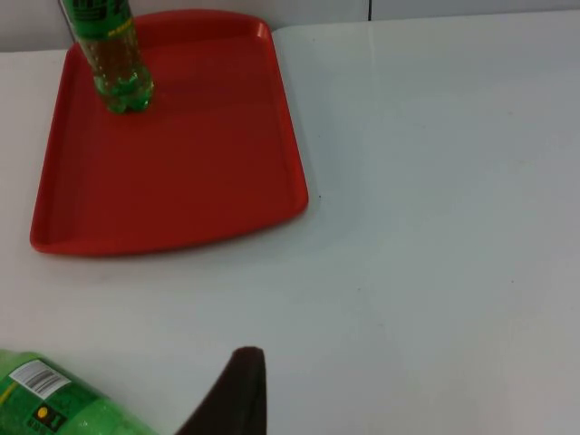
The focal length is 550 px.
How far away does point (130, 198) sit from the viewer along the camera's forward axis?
1.773ft

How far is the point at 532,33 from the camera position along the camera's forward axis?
677mm

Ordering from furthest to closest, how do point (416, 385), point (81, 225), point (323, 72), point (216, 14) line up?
1. point (216, 14)
2. point (323, 72)
3. point (81, 225)
4. point (416, 385)

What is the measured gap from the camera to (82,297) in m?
0.472

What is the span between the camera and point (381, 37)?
2.279 ft

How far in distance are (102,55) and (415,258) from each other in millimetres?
373

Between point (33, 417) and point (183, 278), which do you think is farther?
point (183, 278)

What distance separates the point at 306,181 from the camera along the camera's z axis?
541mm

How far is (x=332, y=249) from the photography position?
48.6 cm

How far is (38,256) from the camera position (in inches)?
19.86

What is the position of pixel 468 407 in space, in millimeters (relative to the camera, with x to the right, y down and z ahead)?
(125, 122, 389)

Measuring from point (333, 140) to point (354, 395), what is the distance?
0.278 meters

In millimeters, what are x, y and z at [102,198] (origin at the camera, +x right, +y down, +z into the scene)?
(-182, -35, 544)

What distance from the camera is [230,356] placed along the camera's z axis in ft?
1.399

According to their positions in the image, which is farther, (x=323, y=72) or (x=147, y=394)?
(x=323, y=72)

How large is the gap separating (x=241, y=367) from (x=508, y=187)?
18.57 inches

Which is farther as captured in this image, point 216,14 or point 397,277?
point 216,14

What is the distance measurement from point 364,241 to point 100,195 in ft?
0.862

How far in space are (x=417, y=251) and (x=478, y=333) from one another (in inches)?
3.44

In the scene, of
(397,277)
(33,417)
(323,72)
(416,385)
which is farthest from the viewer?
(323,72)

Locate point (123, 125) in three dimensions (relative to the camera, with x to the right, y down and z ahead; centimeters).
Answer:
(-18.3, -11.9, 61.4)

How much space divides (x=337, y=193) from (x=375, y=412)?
21.6 cm

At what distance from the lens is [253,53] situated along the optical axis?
689 mm
